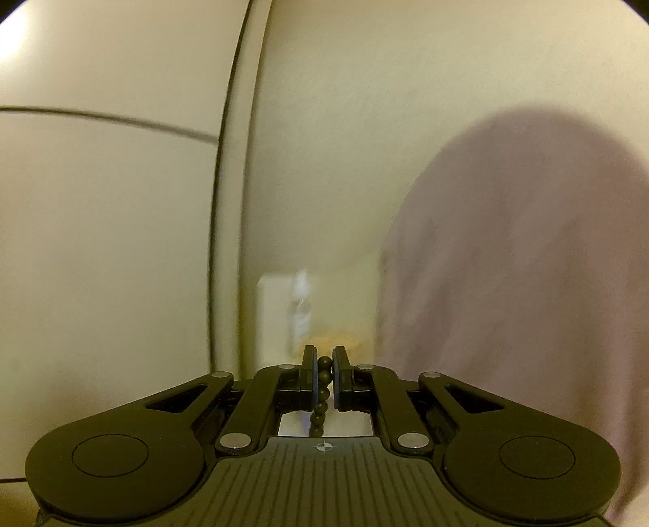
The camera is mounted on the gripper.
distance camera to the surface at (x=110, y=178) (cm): 41.5
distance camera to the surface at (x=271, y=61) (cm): 61.8
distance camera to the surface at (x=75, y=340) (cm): 37.4
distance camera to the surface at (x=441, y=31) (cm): 35.7
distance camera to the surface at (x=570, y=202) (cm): 23.9
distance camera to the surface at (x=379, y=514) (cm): 3.7
